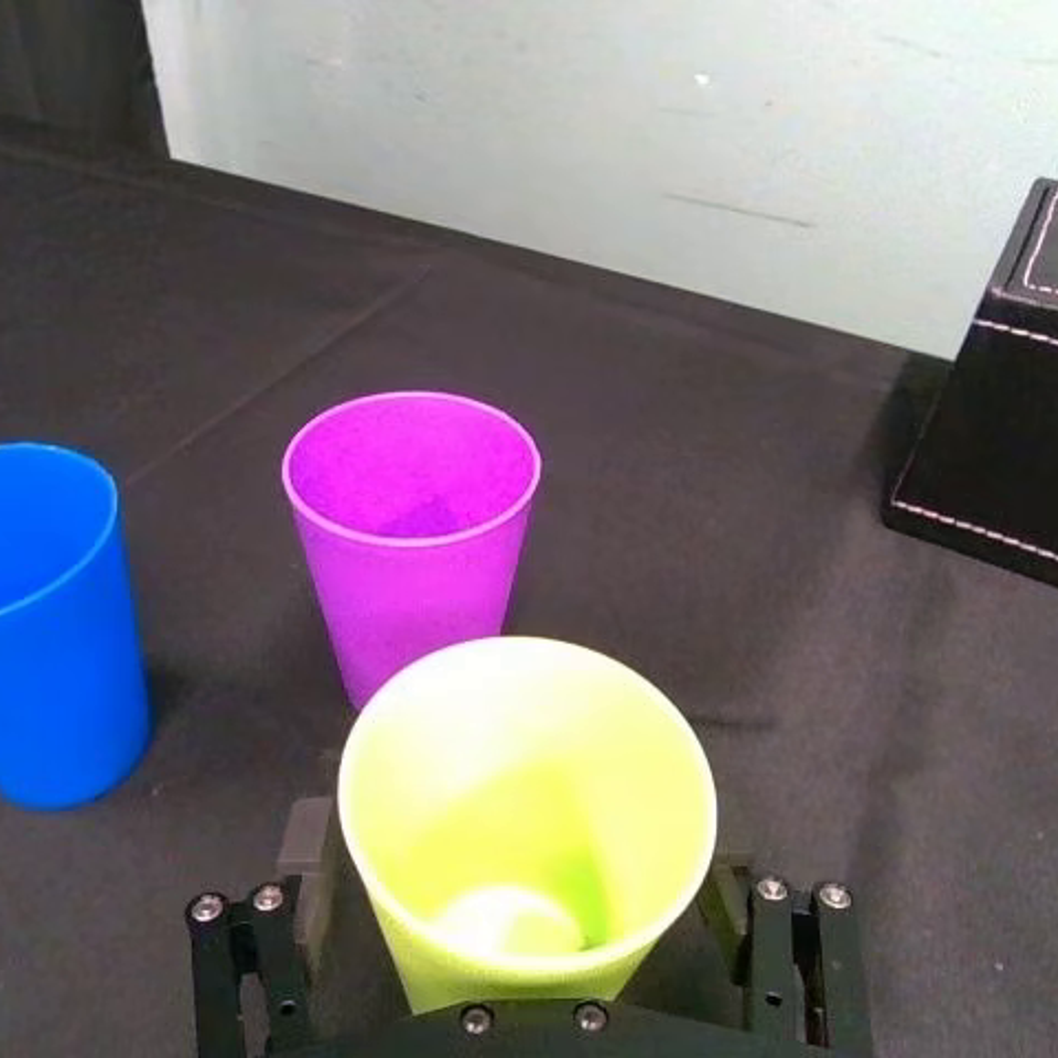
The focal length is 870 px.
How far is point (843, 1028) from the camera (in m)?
0.13
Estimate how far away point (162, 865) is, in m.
0.22
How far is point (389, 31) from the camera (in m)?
0.77
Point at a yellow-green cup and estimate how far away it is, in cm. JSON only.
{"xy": [527, 794], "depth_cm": 17.9}
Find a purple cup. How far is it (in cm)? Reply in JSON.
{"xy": [411, 486], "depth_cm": 25.7}
